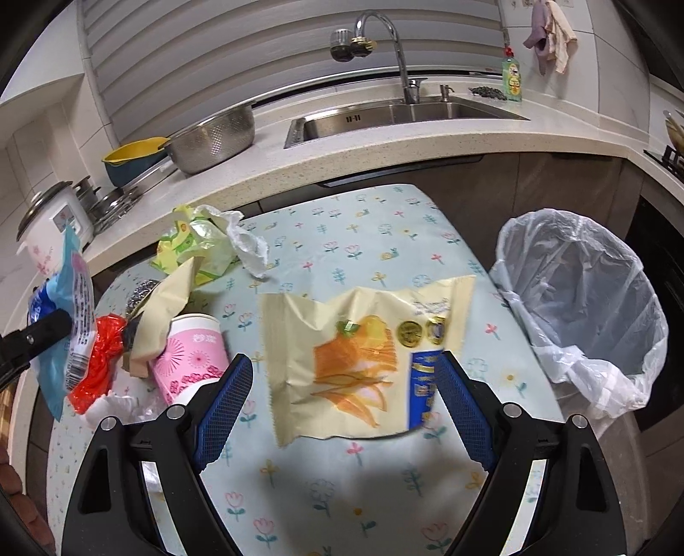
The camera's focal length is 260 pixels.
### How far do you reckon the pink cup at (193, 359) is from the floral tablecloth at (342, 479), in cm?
Around 13.9 cm, point to point.

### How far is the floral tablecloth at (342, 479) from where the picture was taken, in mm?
About 136 mm.

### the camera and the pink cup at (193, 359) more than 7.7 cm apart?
yes

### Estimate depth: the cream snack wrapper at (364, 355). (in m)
I'd estimate 0.147 m.

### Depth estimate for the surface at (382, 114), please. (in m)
Maybe 0.726 m.

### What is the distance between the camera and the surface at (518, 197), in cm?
Roughly 46.0 cm.

